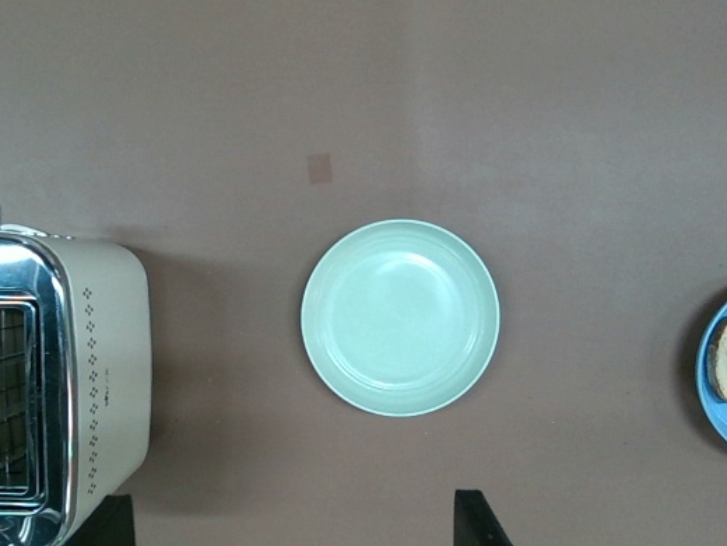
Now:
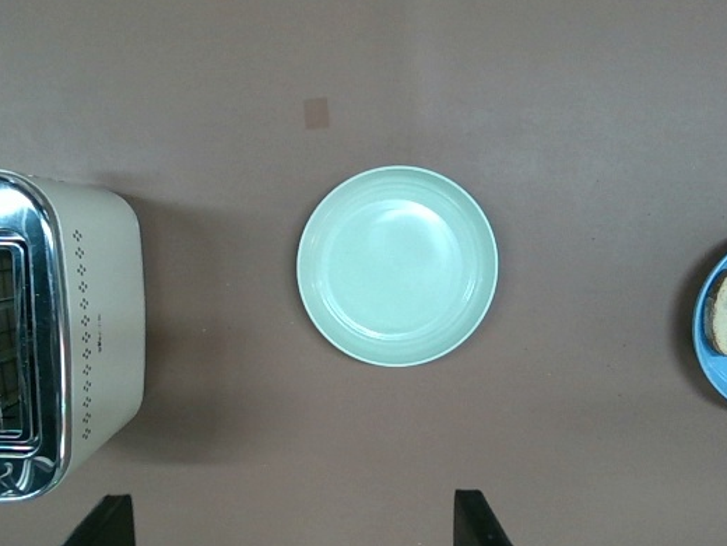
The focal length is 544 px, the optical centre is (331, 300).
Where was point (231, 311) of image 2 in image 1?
[236, 361]
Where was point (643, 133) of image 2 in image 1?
[638, 185]
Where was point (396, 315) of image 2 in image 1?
[399, 365]
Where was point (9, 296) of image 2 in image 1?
[19, 351]
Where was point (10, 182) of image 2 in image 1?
[23, 243]
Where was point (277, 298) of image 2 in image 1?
[282, 349]
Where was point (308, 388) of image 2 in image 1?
[312, 438]
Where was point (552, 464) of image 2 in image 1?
[560, 514]
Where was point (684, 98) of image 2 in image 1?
[676, 151]
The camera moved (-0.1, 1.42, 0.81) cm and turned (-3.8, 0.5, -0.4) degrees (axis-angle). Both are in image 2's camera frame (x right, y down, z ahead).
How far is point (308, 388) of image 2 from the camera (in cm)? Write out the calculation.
In image 1: (312, 438)
Lens distortion: small
Corrected for the turn = (312, 438) rotated by (3.8, -0.5, 0.4) degrees = (307, 400)
Disparity in y = 400 - 388 = 12 px
Pixels from centre = 400 - 300 = 100 px
Depth = (focal length * move down - pixels from centre * move ahead) / disparity = (544 * 1.42 - 100 * 0.81) / 12 = (772.48 - 81) / 12 = 691.48 / 12 = 57.6 cm
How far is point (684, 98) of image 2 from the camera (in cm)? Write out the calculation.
In image 1: (676, 151)
Lens distortion: small
Corrected for the turn = (676, 151) rotated by (3.8, -0.5, 0.4) degrees = (678, 115)
Disparity in y = 115 - 98 = 17 px
Pixels from centre = 115 - 300 = -185 px
Depth = (focal length * move down - pixels from centre * move ahead) / disparity = (544 * 1.42 - (-185) * 0.81) / 17 = (772.48 - (-149.85)) / 17 = 922.33 / 17 = 54.3 cm
